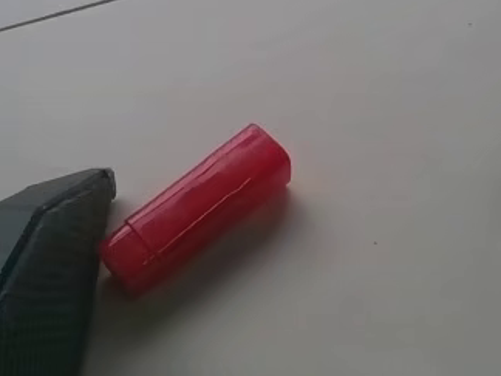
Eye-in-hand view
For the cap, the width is 1.1 centimetres.
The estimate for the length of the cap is 3.3 centimetres.
